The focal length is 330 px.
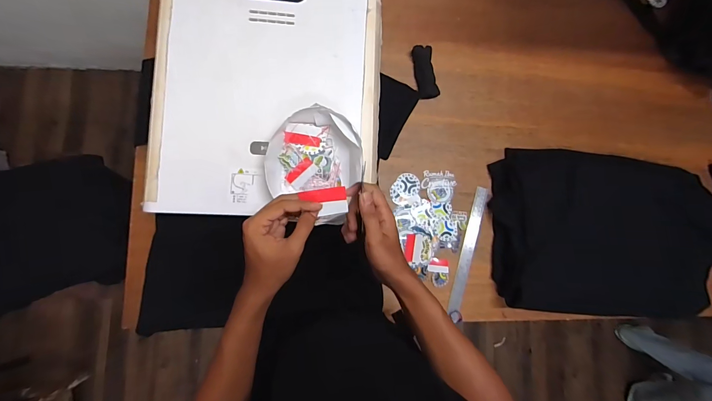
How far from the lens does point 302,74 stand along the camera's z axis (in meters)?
0.614

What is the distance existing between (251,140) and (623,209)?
1.200 metres

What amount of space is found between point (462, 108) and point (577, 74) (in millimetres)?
315

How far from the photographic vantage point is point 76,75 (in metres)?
1.503

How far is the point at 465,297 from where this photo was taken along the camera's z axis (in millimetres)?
768

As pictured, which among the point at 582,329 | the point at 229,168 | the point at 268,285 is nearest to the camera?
the point at 268,285

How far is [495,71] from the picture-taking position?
831 millimetres

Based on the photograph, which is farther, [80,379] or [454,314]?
[80,379]

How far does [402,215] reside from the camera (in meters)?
0.777

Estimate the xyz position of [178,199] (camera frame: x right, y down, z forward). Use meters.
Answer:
(-0.305, -0.002, 0.566)

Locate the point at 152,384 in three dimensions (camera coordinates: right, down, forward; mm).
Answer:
(-856, 775, 1384)

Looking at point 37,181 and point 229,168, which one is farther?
point 37,181

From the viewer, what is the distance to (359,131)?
23.88 inches

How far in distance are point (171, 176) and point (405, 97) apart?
1.767 feet

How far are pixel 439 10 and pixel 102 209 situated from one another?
115.3 cm

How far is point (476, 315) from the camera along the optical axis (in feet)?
2.534

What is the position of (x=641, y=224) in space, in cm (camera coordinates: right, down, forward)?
(90.6, 7.8, 104.3)

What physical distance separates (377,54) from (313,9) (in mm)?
144

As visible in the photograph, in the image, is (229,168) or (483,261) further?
(483,261)

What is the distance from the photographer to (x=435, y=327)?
447 mm

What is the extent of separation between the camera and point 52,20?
4.866ft

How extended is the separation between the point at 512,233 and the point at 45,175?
4.172 feet

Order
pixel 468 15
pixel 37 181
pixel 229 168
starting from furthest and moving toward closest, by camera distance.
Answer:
pixel 37 181, pixel 468 15, pixel 229 168
